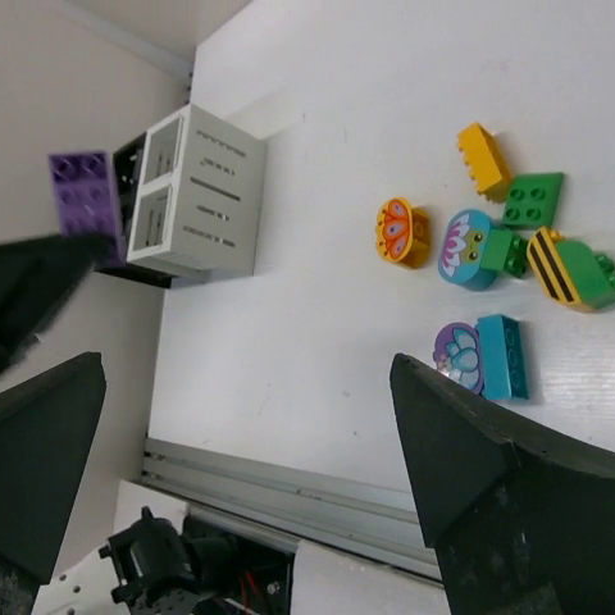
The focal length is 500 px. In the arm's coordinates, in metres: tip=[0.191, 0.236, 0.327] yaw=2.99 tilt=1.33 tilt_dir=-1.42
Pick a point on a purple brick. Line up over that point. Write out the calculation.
Purple brick: at (87, 199)
Spot straight below the gripper: (613, 424)
Offset right in the image ≈ -0.132 m
Offset up in the image ≈ 0.111 m
Image right, in the arm's axes = (cos(yaw), sin(yaw)) = (cos(2.99), sin(2.99)) = (-0.989, 0.151)
Image up, in the arm's axes = (-sin(yaw), cos(yaw)) = (-0.151, -0.989)
Move = offset right × image right + offset up × image up = -0.132 × (-0.989, 0.151) + 0.111 × (-0.151, -0.989) = (0.114, -0.130) m
Goal = tip + move = (0.191, 0.236) + (0.114, -0.130) = (0.305, 0.106) m
Distance to move = √(0.114² + (-0.130)²) = 0.173 m
Lined up before moving (within 0.02 m)? 0.173 ≥ 0.02, so no
